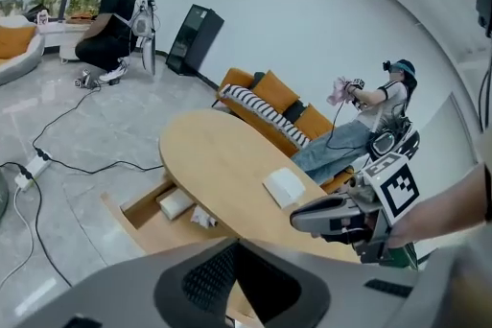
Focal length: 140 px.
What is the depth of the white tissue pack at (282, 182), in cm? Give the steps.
True span: about 10.2 cm
Edge pixels: (273, 171), (296, 201)
Span in the image = sqrt((296 - 273)^2 + (201 - 171)^2) = 38 px
Distance = focal length * true span / span in the image = 140 * 10.2 / 38 = 37.6 cm
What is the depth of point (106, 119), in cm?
75.9
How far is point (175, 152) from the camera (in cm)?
31.8
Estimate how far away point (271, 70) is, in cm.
171.4
